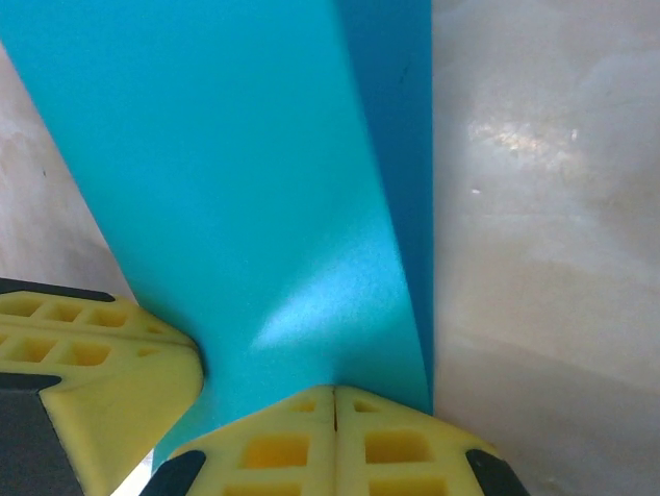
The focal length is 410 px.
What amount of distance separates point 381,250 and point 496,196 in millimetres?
21

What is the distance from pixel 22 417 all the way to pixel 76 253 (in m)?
0.085

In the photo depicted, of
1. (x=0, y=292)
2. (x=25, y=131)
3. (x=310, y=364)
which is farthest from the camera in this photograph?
(x=25, y=131)

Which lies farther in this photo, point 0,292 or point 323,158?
point 0,292

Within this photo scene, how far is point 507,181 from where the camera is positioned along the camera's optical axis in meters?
0.061

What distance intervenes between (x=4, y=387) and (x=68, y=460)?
2.3 centimetres

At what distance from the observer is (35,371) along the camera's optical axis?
9.3 cm

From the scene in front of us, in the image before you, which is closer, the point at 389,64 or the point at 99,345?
the point at 389,64

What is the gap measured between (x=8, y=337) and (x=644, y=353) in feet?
0.438

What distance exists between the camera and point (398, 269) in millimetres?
73

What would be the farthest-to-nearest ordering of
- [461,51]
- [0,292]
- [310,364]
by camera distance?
[0,292] → [310,364] → [461,51]

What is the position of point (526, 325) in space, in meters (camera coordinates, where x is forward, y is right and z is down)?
(0.065, 0.031, 0.012)

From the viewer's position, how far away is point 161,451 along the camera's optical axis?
157 millimetres

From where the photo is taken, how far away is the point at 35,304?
121mm

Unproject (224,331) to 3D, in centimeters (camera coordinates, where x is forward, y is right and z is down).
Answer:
(10.9, -2.8, 2.2)

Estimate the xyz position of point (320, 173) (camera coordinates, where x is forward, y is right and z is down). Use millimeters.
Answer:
(76, -2, -14)

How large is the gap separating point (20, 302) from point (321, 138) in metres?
0.106

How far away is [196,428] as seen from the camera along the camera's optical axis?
0.444 feet

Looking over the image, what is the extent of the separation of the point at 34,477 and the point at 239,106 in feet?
0.315

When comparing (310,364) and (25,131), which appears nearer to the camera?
(310,364)

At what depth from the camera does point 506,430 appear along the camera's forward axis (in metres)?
0.071

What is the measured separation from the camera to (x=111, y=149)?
100 millimetres

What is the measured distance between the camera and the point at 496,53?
0.058 m
